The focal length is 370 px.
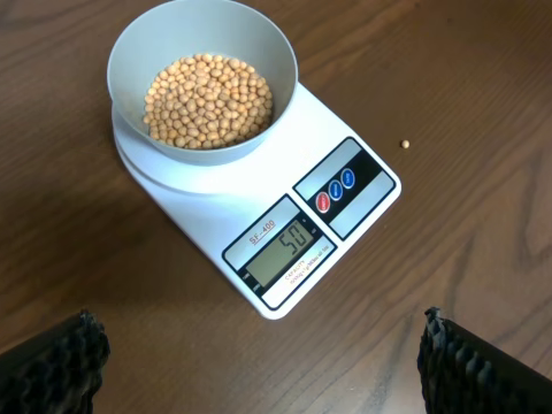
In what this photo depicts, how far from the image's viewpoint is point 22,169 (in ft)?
0.946

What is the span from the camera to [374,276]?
0.289m

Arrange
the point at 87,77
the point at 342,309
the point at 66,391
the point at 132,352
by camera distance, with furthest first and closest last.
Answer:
1. the point at 87,77
2. the point at 342,309
3. the point at 132,352
4. the point at 66,391

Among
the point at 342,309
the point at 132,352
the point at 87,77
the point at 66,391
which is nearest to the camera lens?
the point at 66,391

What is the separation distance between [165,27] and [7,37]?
178mm

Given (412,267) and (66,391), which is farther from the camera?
(412,267)

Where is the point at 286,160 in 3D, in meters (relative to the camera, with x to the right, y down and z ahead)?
(0.008, -0.036, 0.289)

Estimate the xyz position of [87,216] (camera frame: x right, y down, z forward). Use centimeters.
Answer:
(-14.4, 0.8, 28.2)

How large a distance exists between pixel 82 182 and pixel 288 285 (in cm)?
18.0

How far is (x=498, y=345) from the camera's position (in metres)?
0.281

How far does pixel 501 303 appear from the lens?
0.958 feet

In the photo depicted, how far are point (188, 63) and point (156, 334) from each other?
0.202 m

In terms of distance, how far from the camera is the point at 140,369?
0.251m

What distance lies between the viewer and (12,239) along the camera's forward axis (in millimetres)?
270

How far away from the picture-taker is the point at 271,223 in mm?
273

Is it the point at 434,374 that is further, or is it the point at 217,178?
the point at 217,178

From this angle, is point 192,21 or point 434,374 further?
point 192,21

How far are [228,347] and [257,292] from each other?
4.5 centimetres

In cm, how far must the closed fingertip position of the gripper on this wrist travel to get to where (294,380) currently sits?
18.6

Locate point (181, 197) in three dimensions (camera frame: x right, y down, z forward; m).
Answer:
(-0.069, -0.007, 0.271)

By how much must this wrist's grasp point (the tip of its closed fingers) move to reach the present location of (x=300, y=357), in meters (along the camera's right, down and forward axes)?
(0.021, 0.072, 0.169)

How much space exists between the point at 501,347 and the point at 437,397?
23.7 centimetres

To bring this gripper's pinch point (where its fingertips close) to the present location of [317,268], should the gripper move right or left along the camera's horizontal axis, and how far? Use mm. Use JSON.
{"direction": "right", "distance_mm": 33}

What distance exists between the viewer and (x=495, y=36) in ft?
1.261

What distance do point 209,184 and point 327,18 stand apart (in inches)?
8.81

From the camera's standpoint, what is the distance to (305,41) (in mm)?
357

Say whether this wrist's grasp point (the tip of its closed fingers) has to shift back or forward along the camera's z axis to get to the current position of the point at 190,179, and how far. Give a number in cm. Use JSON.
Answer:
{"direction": "forward", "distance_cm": 16.5}
